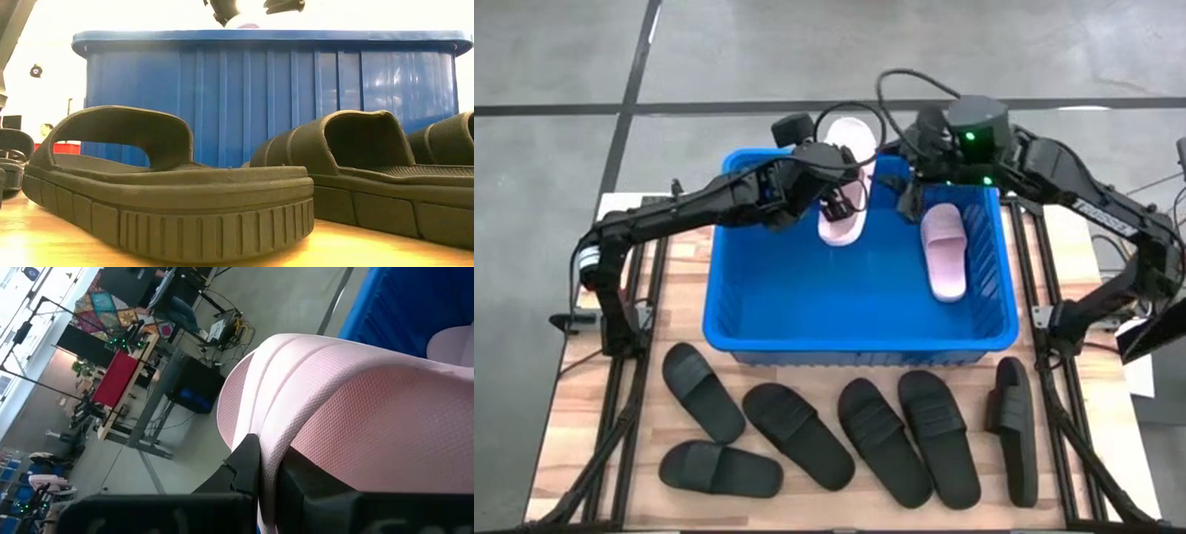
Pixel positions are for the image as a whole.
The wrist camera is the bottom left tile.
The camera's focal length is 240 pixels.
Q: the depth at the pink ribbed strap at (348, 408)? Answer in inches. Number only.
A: 5.2
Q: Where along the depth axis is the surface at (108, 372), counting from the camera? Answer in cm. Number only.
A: 228.9
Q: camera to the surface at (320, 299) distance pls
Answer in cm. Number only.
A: 205.5
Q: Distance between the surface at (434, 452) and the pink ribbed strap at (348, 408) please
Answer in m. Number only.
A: 0.044
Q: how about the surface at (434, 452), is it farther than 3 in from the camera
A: Yes
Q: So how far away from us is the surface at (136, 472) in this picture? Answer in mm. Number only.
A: 3497
